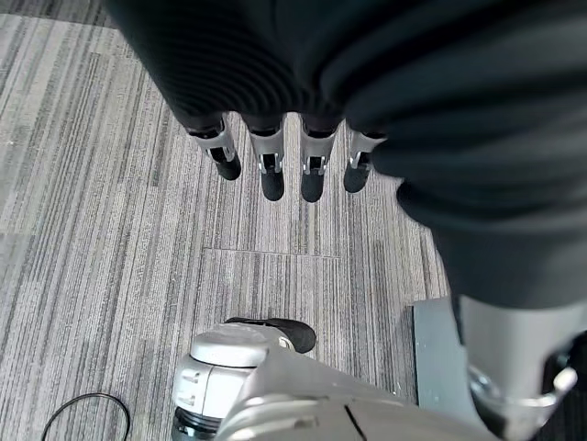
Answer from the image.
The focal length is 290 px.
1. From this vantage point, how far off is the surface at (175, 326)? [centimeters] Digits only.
55.4
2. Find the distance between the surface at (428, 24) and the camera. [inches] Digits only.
1.6
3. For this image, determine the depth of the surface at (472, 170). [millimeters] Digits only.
48
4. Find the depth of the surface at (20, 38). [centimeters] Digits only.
62.7
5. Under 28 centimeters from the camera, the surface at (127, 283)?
nope
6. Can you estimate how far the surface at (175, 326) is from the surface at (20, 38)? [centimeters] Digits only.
73.7
